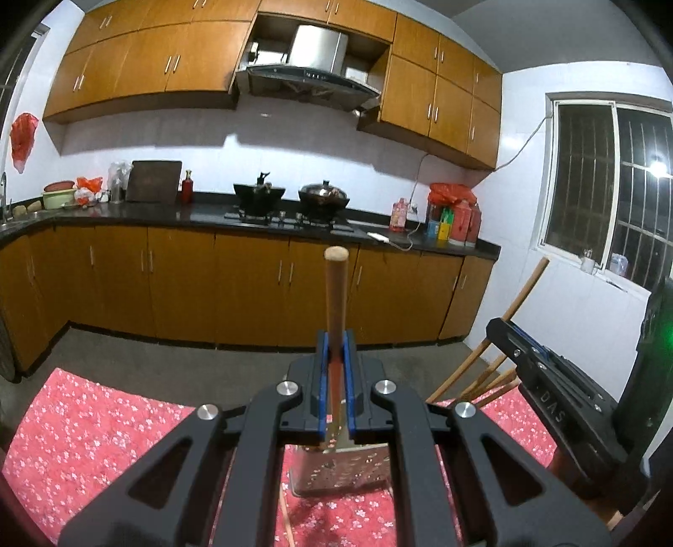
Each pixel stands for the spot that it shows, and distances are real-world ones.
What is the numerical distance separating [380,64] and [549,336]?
218.1cm

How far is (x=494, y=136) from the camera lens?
163.5cm

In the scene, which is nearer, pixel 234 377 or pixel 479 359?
pixel 234 377

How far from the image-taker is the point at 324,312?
1.497 meters

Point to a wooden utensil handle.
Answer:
(335, 294)

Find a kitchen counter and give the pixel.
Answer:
(210,214)

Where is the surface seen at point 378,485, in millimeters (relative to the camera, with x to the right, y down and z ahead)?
(62, 302, 275)

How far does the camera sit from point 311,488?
242 mm

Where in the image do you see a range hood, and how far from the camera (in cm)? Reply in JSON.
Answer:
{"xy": [306, 80], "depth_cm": 115.1}

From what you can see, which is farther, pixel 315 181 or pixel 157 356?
pixel 315 181

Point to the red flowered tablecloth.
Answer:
[84, 428]

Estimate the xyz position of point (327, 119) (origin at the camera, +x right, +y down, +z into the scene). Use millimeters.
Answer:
(-56, -1132, 1650)

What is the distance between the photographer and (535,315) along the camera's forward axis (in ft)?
4.493

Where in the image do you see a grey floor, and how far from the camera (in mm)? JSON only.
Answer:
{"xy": [189, 358], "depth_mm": 1271}

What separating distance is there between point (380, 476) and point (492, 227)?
208.5cm

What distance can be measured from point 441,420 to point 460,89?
2189mm

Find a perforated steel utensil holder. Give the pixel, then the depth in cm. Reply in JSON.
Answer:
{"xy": [340, 471], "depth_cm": 22.8}

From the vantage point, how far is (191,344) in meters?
1.386

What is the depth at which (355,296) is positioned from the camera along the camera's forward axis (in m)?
1.520

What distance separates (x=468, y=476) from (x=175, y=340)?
170.1cm

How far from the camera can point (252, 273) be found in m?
1.298

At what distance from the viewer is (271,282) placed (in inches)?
52.91

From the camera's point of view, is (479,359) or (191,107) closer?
(191,107)
